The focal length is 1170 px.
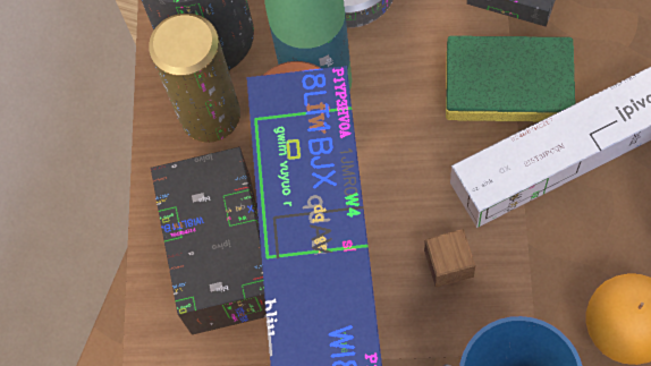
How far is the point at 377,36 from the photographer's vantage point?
1034 millimetres

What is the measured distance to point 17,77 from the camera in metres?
1.398

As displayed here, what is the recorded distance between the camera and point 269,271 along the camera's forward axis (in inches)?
25.61

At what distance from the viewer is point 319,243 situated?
0.655 meters

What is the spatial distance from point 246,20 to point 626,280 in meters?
0.380

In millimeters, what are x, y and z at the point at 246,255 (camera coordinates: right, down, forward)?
(-60, 56, 899)

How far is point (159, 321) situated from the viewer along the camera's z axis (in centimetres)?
95.1

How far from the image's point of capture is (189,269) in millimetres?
898

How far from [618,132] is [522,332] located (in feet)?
0.664

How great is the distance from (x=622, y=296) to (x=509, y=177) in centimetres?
13.3

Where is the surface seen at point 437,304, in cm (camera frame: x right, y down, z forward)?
(9.0, 9.8, 94.0)

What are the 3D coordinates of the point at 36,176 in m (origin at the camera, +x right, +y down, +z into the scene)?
(-0.374, -0.009, 1.529)

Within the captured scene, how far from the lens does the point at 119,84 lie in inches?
67.23

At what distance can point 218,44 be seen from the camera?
89.5 centimetres

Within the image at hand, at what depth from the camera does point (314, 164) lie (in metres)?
0.673
